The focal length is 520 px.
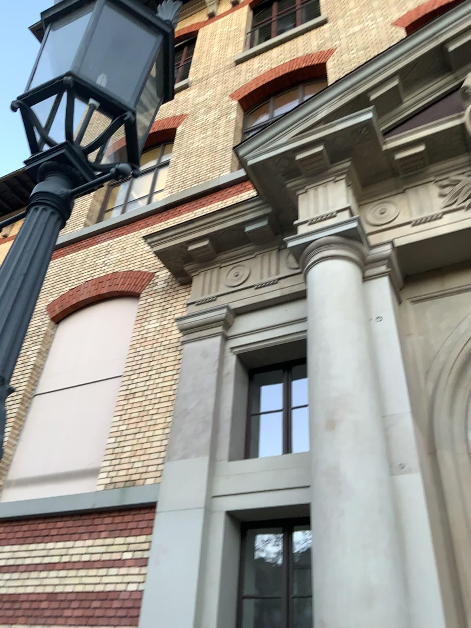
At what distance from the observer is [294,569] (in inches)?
181

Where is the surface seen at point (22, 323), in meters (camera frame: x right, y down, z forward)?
(-0.54, 0.04, 1.34)

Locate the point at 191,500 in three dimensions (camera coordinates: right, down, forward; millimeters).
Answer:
(-404, 1803, 4895)

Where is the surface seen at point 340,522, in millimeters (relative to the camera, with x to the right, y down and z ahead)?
(697, 1407, 3428)

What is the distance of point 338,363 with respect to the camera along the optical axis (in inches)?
165

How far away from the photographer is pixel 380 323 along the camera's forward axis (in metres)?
4.66

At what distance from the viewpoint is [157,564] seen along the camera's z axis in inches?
181

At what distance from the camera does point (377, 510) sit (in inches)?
138

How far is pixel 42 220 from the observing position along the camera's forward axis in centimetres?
153

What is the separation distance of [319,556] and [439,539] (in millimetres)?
1072

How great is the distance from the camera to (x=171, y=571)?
14.9 ft

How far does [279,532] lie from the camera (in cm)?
475

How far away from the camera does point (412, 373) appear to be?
15.8ft

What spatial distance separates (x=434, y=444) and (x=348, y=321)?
1.22 m

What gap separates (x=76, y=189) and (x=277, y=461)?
12.3 ft

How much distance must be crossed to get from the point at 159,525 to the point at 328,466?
6.38 ft
